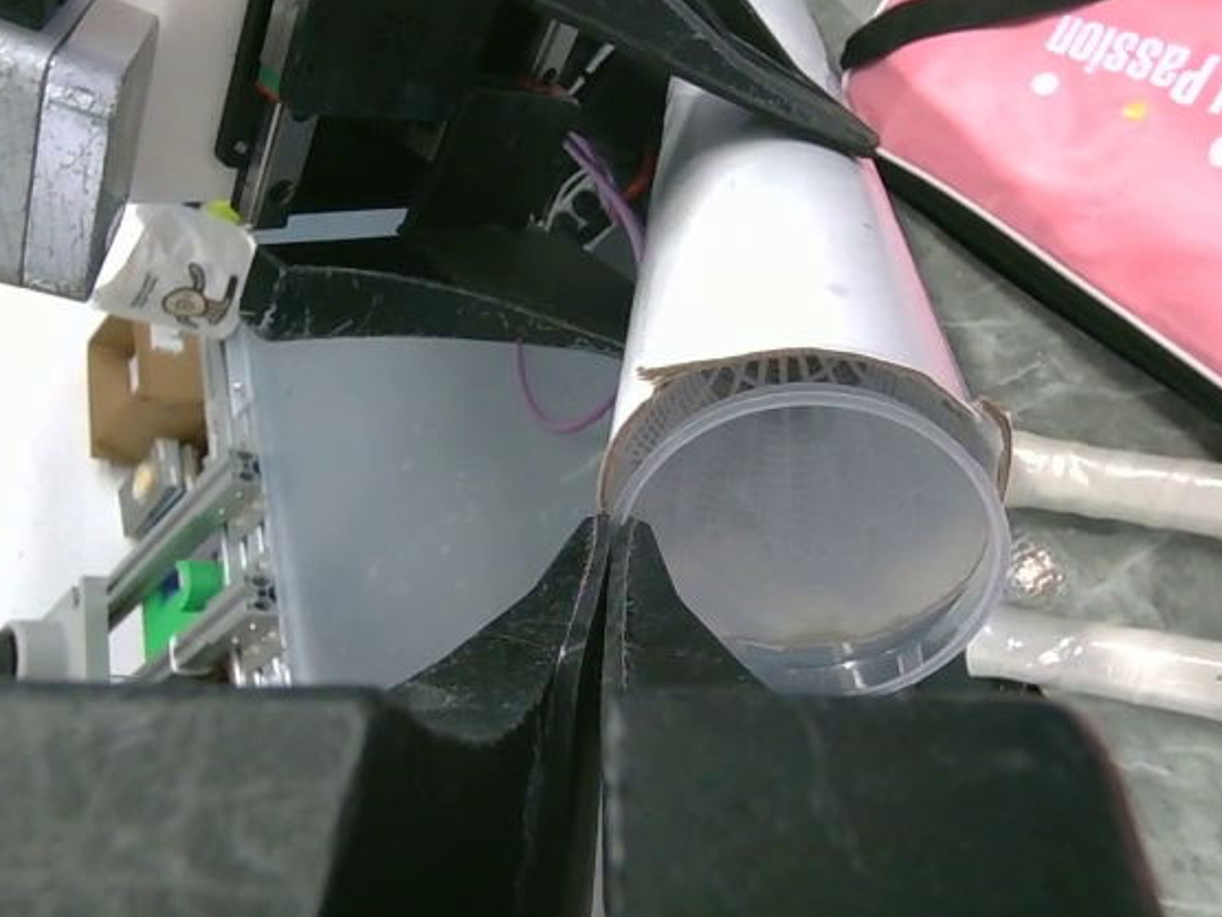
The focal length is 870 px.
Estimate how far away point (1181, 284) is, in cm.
30.4
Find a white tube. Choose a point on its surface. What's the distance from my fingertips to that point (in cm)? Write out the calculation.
Where the fingertips would meet: at (616, 541), depth ~ 14.9 cm
White tube: at (1218, 502), depth ~ 28.6 cm
Forward = object depth - fingertip depth = 28.6 - 14.9 = 13.7 cm
Right of the fingertips ~ 19.6 cm
Down from the fingertips ~ 0.5 cm
Distance = sqrt(forward**2 + right**2 + down**2) = sqrt(13.7**2 + 19.6**2 + 0.5**2) = 23.9 cm
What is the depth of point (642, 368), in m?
0.145
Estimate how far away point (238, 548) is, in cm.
74.1
